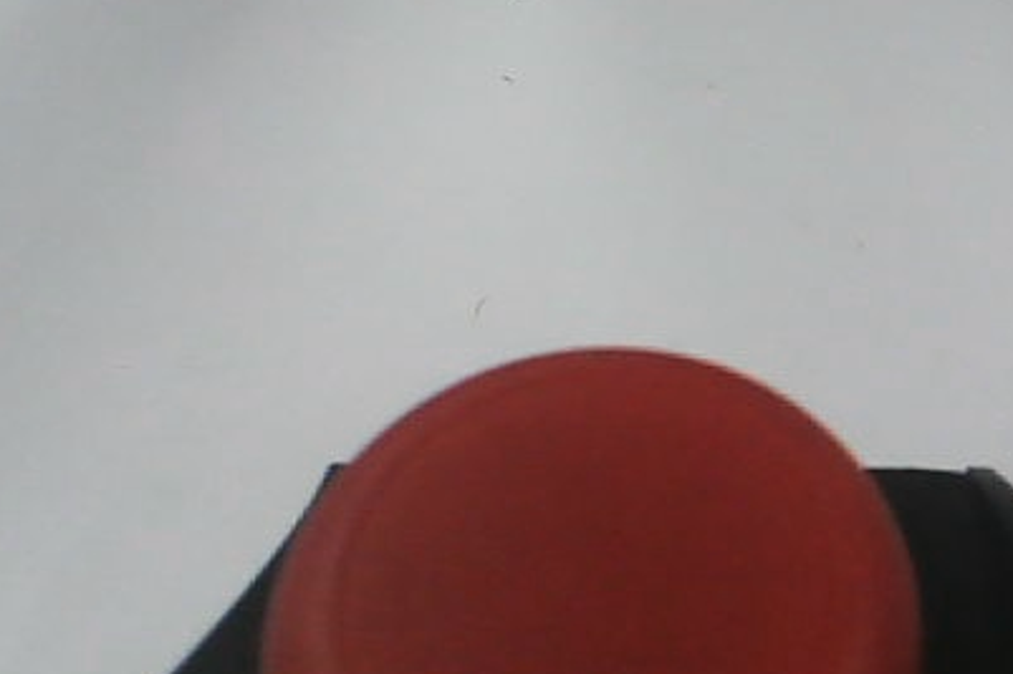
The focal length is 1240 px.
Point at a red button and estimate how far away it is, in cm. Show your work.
Position in the image: (597, 614)
Edges: (271, 612), (915, 612)
Size in the image = 915 - 271 = 644 px
Actual size ≈ 4.0 cm
Distance = focal length × actual size / size in the image = 1240 × 4.0 / 644 = 7.7 cm
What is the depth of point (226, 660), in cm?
8.6
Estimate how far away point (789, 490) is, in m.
0.079
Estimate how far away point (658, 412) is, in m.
0.087
